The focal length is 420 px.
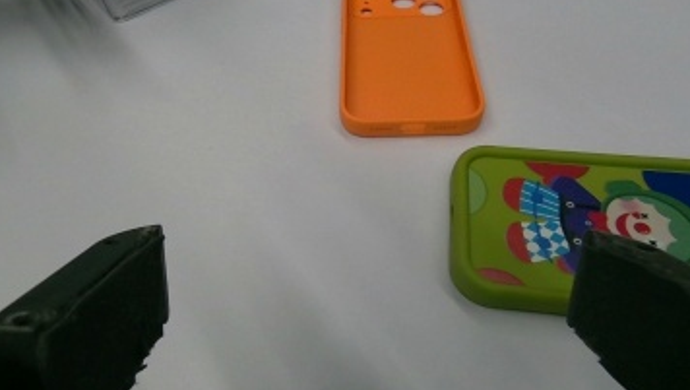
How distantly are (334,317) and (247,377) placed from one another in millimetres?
40

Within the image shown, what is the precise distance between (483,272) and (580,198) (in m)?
0.057

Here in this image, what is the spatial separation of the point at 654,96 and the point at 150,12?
0.331 m

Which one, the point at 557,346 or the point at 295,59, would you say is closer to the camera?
the point at 557,346

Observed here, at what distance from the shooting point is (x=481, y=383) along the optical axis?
0.487 ft

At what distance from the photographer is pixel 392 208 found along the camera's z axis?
0.639ft

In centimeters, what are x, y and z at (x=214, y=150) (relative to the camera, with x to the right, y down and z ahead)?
(-7.0, -2.4, 22.3)

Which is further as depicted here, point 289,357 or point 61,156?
point 61,156

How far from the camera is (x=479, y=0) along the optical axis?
29.5 cm

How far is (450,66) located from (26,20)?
32.3 centimetres

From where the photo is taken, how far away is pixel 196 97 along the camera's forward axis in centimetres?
25.0

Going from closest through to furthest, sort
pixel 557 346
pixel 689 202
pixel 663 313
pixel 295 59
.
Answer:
pixel 663 313 < pixel 557 346 < pixel 689 202 < pixel 295 59

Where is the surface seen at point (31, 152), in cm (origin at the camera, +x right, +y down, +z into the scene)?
(-17.8, -2.4, 23.0)

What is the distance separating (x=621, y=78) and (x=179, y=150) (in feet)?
0.805

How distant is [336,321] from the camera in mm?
164

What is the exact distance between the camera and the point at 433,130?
22.0 centimetres

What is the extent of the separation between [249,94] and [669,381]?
228 millimetres

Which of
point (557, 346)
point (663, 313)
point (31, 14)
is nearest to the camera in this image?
point (663, 313)

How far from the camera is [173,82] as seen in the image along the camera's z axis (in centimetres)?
26.0

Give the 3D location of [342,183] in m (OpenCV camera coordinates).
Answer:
(-0.002, -0.006, 0.205)

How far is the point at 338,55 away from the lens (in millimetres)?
267

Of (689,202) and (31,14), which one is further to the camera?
(31,14)

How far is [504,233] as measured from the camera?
172mm
